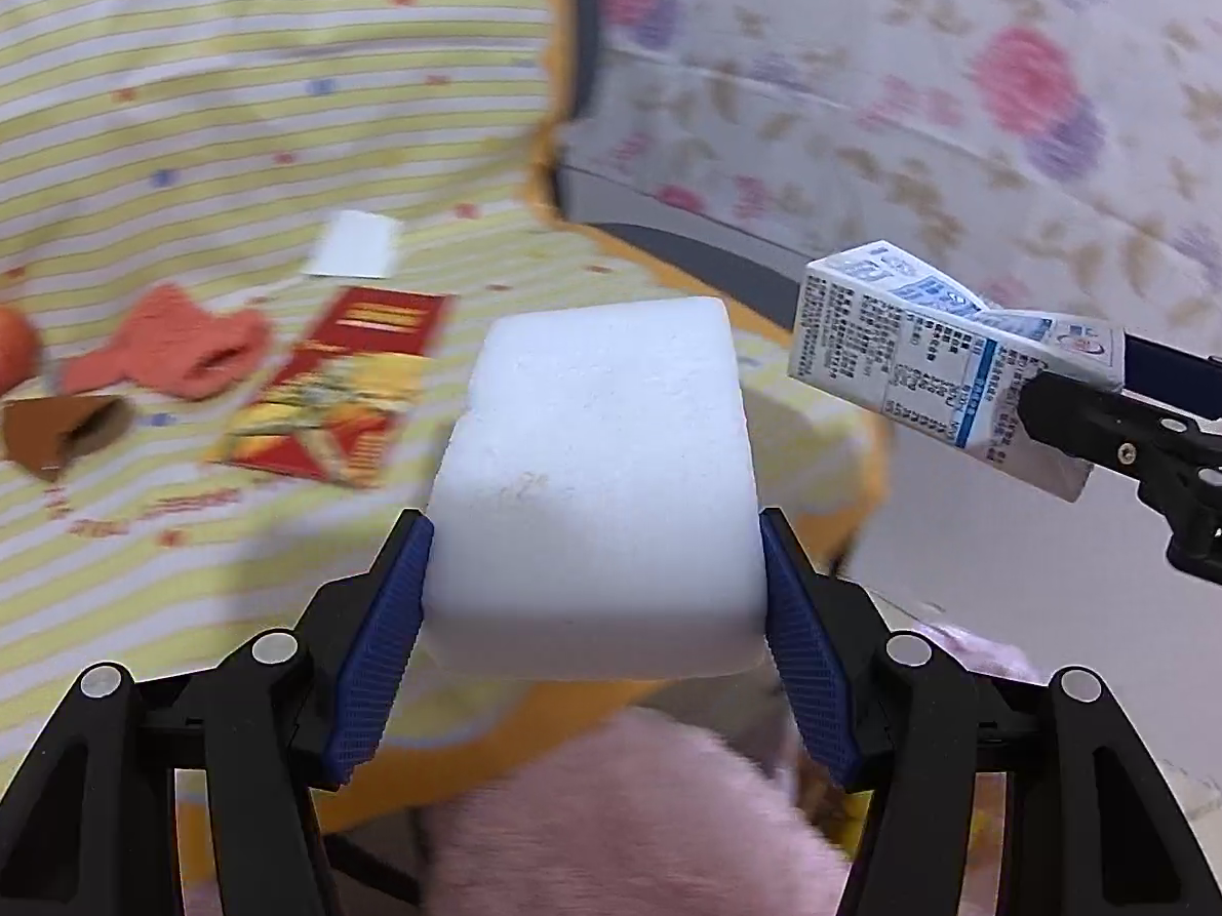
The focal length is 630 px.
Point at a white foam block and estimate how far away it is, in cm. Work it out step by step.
Pixel: (599, 468)
Endpoints: (431, 491), (755, 487)
Size in pixels = √((755 − 431)² + (491 − 487)²) = 324 px
True size ≈ 6.4 cm
Depth = focal length × true size / size in pixels = 630 × 6.4 / 324 = 12.4 cm
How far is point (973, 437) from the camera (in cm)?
16.6
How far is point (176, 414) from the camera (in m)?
0.286
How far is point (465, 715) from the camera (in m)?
0.201
